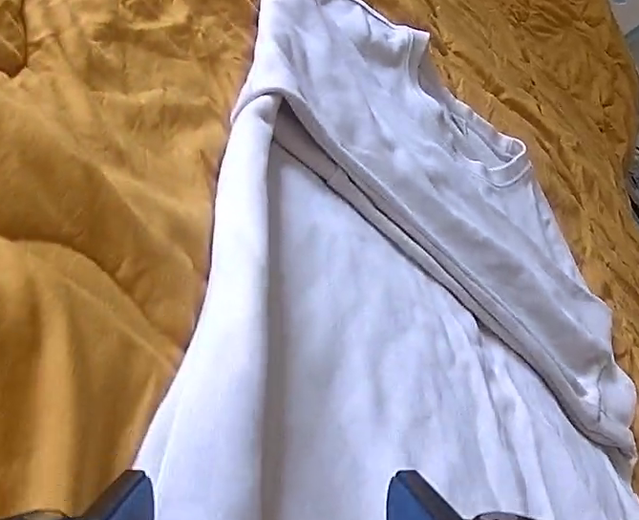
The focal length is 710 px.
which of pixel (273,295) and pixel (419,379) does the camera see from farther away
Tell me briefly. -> It's pixel (419,379).
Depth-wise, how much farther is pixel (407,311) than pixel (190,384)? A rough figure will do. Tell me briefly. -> by 200 millimeters
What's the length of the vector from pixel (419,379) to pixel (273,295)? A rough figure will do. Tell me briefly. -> My estimate is 105 millimeters.
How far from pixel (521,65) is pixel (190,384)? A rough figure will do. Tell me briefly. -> They're about 1299 millimeters apart.
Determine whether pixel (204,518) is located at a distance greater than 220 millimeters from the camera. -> No
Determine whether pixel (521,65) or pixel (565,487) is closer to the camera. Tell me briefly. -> Pixel (565,487).
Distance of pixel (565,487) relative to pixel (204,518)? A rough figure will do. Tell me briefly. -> I get 326 millimeters.
